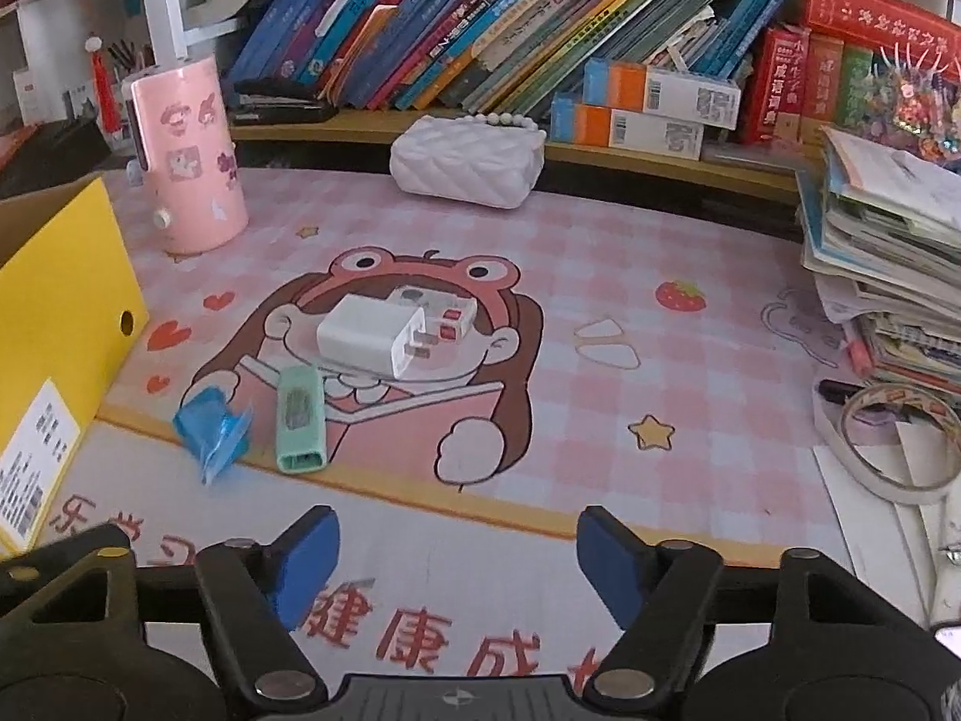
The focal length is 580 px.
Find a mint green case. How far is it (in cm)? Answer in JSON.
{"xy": [300, 387], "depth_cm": 29.9}
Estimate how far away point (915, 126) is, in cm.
36.4
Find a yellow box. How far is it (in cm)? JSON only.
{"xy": [0, 405], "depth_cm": 22.4}
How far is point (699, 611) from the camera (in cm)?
7.0
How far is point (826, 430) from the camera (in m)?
0.279
